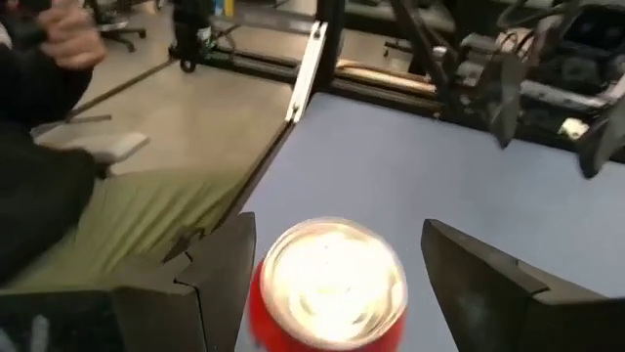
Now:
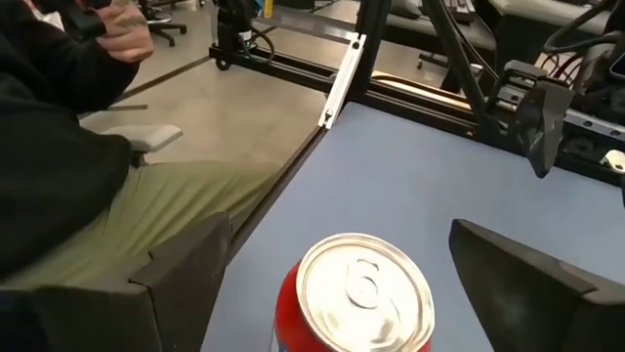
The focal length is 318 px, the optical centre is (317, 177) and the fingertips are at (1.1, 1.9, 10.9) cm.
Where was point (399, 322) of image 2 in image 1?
[374, 302]
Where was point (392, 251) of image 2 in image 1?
[365, 234]
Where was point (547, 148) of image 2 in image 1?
[506, 120]
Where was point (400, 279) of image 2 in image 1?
[373, 259]
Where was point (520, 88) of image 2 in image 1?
[477, 63]
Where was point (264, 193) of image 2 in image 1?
[234, 193]
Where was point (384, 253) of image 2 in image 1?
[356, 236]
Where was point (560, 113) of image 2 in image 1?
[516, 85]
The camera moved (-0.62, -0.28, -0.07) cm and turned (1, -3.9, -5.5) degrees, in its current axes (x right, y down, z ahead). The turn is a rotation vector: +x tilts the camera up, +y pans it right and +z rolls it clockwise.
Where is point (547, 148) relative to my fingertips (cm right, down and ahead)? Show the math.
In image 1: (506, 120)
Lens distortion: small
Corrected for the turn = (506, 120) rotated by (-1, 3.9, 5.5) degrees = (541, 143)
Parallax in x = 541 - 547 = -6 px, too small to triangulate
Estimated depth ~ 24.1 cm
Right of the camera ~ 17.7 cm
Down from the camera ~ -2.3 cm
Offset = (right, down, depth) - fingertips = (17.7, -2.3, 24.1) - (1.1, 1.9, 10.9) = (16.6, -4.2, 13.2) cm
Between the fingers? no
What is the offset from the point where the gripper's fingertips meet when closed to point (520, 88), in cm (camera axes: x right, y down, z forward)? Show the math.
In image 1: (477, 63)
Lens distortion: small
Corrected for the turn = (477, 63) rotated by (-1, 3.9, 5.5) degrees = (515, 82)
Parallax in y = 82 - 88 = -6 px, too small to triangulate
Estimated depth ~ 28.6 cm
Right of the camera ~ 18.5 cm
Down from the camera ~ -8.1 cm
Offset = (right, down, depth) - fingertips = (18.5, -8.1, 28.6) - (1.1, 1.9, 10.9) = (17.4, -10.0, 17.7) cm
Between the fingers? no
